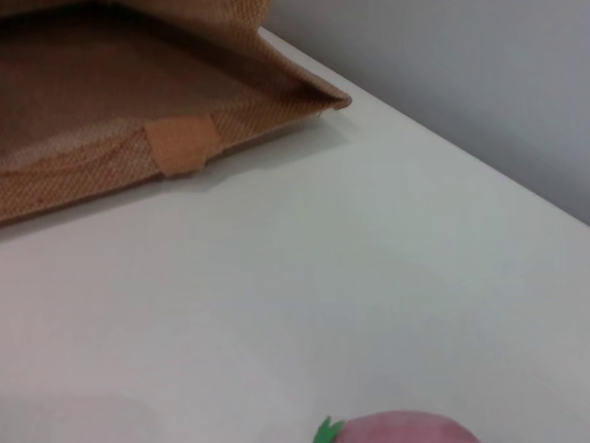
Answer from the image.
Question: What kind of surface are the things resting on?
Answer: A plain white surface

Question: I want to know how far the brown handbag at <108, 97> is from the camera. (Unit: cm)
Answer: The brown handbag at <108, 97> sits about 36.4 centimetres away.

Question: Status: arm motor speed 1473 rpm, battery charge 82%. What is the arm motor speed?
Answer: 1473 rpm

Question: Which has the larger distance to the camera, the spot at pixel <494, 239> or the spot at pixel <201, 269>?
Answer: The spot at pixel <494, 239>, it's more distant.

Question: Pick the farther one: the spot at pixel <257, 187> or the spot at pixel <216, 424>.
Answer: That's the spot at pixel <257, 187>.

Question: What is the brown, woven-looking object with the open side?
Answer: A fabric bag or container

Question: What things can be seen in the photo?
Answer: A brown woven fabric item and a rounded pink object with a bit of green are on a white surface beside a pale wall.

